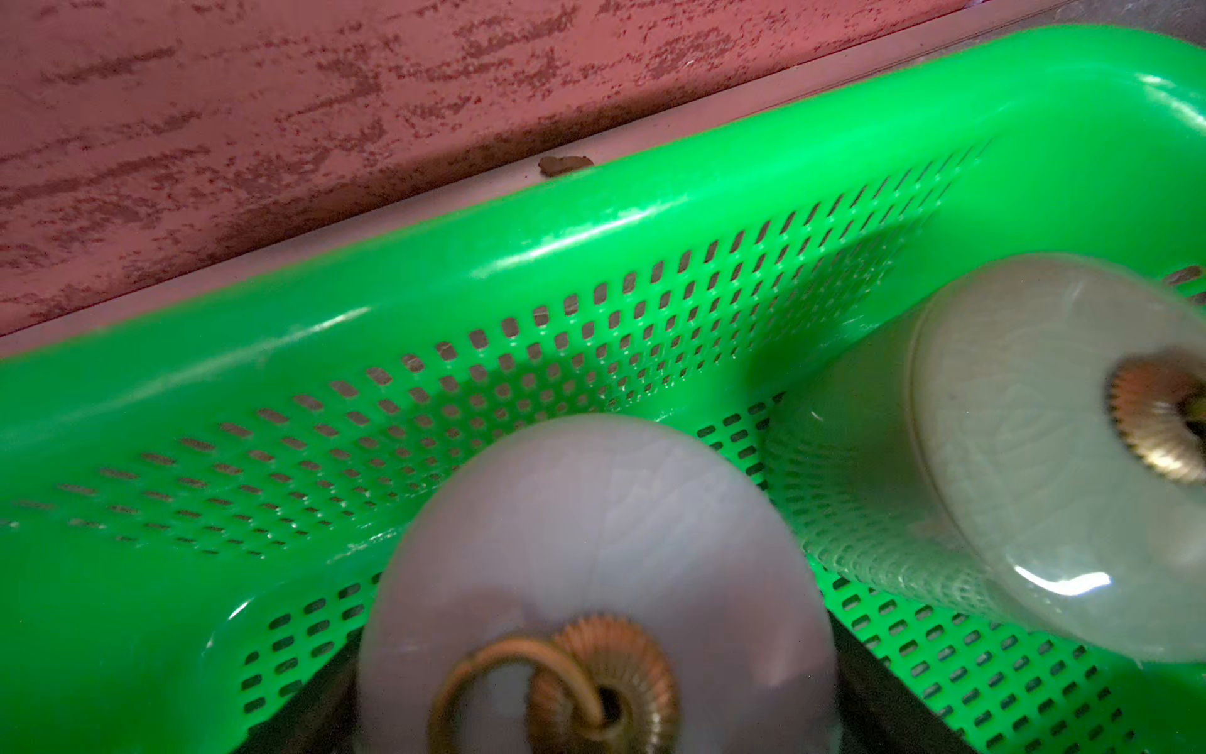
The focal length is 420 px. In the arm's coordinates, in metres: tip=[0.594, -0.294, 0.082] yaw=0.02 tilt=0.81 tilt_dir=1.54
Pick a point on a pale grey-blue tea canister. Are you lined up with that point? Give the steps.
Pale grey-blue tea canister: at (586, 522)
Going straight down, the gripper lands at: (598, 613)
Offset right in the picture ≈ -0.004 m
Offset up in the picture ≈ 0.017 m
Picture right, in the arm's axes = (cos(yaw), sin(yaw)) = (cos(0.02), sin(0.02)) = (1.000, 0.020)
Picture up, in the arm's axes = (-sin(yaw), cos(yaw)) = (-0.020, 1.000)
Move = offset right · picture right + offset up · picture up = -0.004 · (1.000, 0.020) + 0.017 · (-0.020, 1.000) = (-0.004, 0.017) m
Target = tip + move = (0.594, -0.294) + (-0.004, 0.017) = (0.590, -0.277) m
Length of the move = √((-0.004)² + 0.017²) = 0.017 m
Lined up (within 0.02 m)? 0.017 < 0.02, so yes
